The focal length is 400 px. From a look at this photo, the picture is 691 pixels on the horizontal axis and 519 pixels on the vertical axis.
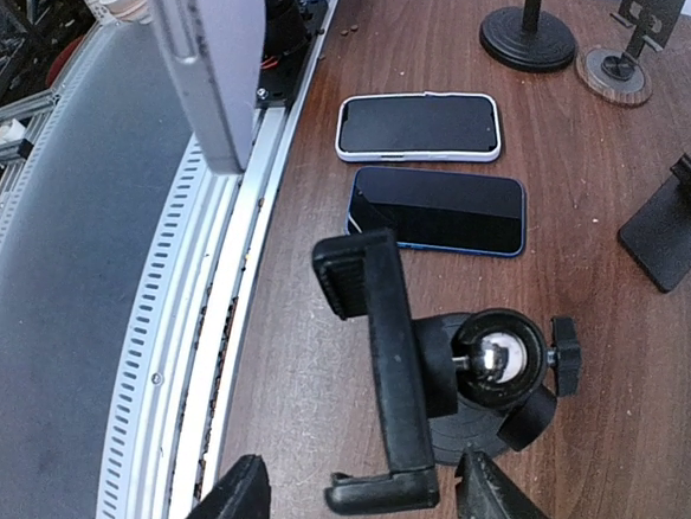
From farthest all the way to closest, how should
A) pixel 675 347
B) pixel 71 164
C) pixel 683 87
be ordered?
pixel 71 164 > pixel 683 87 > pixel 675 347

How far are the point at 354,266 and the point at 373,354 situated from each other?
0.028 meters

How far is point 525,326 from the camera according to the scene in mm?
98

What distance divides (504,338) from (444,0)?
49.6cm

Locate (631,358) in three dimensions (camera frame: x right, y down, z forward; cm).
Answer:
(22.1, 7.7, 25.0)

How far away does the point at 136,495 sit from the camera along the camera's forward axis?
29.0 cm

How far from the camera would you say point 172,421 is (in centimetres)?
31.1

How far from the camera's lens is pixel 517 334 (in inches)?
3.82

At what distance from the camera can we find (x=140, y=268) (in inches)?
14.69

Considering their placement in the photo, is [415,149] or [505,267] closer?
[505,267]

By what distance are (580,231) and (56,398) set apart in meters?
0.542

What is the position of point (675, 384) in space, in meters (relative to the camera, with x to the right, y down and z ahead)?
(0.260, 0.099, 0.232)

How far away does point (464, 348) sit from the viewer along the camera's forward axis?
10.0cm

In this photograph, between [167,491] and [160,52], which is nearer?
[167,491]

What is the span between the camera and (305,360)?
1.012 feet

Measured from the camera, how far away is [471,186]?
0.326 m

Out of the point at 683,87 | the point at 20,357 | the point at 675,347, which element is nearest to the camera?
the point at 675,347

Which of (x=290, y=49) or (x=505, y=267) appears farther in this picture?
(x=290, y=49)

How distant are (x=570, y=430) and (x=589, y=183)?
21.1 centimetres

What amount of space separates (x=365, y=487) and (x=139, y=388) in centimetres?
32.8

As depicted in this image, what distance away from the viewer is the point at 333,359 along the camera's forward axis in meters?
0.304

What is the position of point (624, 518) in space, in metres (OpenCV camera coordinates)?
(0.208, 0.195, 0.207)

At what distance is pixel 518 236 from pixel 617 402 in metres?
0.154
